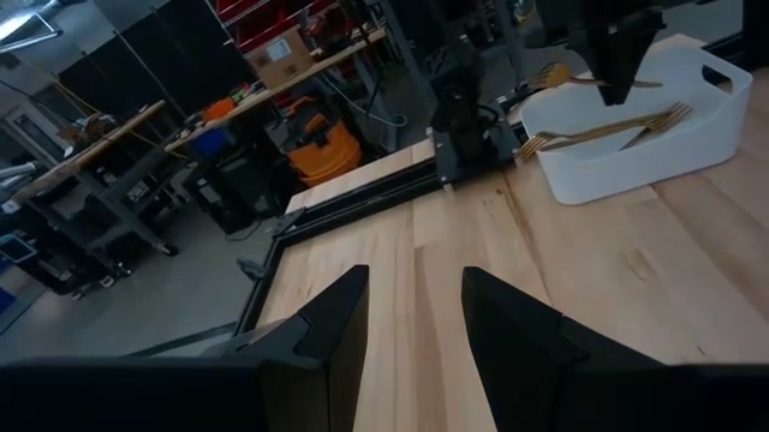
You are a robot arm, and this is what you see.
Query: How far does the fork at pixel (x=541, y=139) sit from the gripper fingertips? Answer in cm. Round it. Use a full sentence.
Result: Distance from the claw tips to the fork at pixel (x=541, y=139) is estimated at 37 centimeters.
